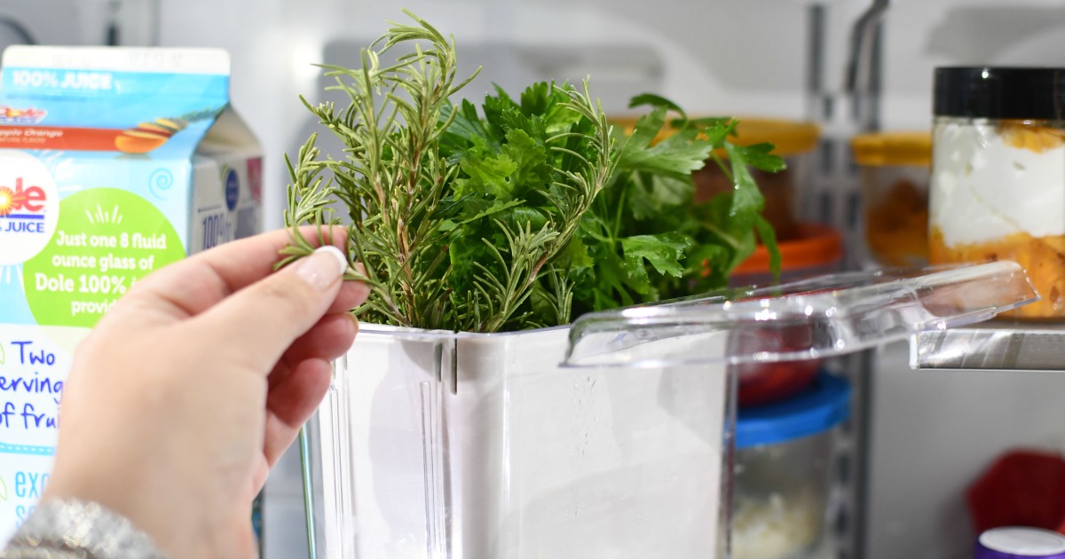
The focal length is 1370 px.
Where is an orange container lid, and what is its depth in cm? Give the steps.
Position in the image: (756, 133)
Endpoints: (611, 121), (820, 135)
Span in the image = sqrt((820 - 611)**2 + (135 - 121)**2) = 209 px
True span ~ 10.3 cm
Depth = focal length * true span / span in the image = 1370 * 10.3 / 209 = 67.5 cm
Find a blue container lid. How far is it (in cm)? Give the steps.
Position in the image: (795, 413)
Endpoints: (736, 436), (850, 393)
Span in the image = sqrt((850 - 736)**2 + (436 - 393)**2) = 122 px
True span ~ 5.9 cm
Depth = focal length * true span / span in the image = 1370 * 5.9 / 122 = 66.3 cm
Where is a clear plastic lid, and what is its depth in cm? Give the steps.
Position in the image: (799, 315)
Endpoints: (569, 347), (1032, 289)
Span in the image = sqrt((1032 - 569)**2 + (347 - 289)**2) = 467 px
True span ~ 16.1 cm
Depth = focal length * true span / span in the image = 1370 * 16.1 / 467 = 47.2 cm
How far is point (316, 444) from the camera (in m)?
0.510
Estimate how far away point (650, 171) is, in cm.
55.2
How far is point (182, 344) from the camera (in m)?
0.435
